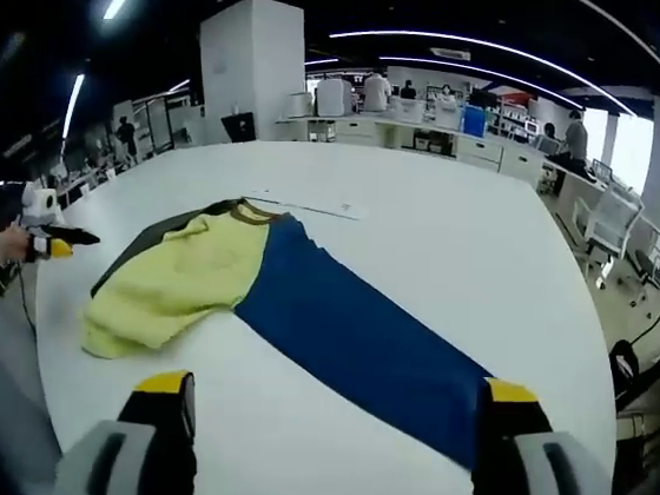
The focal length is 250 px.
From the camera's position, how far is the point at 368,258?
1.092 feet

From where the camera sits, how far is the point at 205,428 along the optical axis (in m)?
0.145

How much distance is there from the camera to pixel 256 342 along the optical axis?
8.85 inches

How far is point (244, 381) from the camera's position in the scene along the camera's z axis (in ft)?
0.617

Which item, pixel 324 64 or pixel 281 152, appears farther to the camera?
pixel 324 64

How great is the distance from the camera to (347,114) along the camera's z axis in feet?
7.577

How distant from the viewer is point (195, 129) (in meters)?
2.914

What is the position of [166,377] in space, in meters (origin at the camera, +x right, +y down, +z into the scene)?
(-0.071, 0.055, 0.079)

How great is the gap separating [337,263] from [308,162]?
1.773 feet

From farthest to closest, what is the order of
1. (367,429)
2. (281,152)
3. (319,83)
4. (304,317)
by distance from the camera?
(319,83) > (281,152) > (304,317) > (367,429)

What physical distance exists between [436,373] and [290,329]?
146 millimetres

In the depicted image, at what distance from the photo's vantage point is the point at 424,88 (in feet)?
17.088

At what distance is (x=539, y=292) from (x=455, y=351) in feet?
0.615

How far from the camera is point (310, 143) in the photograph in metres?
1.051

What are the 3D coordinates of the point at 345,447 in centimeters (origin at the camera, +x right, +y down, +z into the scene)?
(1.2, 14.7, 14.0)

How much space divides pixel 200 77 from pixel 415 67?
17.427ft

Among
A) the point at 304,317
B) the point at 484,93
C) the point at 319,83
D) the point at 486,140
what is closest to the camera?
the point at 304,317

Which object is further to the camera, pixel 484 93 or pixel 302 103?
pixel 484 93

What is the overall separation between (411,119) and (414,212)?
195.8cm

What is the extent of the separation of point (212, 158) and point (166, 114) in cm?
574.8

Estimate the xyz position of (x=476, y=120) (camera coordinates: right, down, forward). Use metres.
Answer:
(1.297, -1.154, 1.726)

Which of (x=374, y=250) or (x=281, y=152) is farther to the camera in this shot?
(x=281, y=152)

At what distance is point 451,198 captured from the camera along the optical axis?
0.512 meters
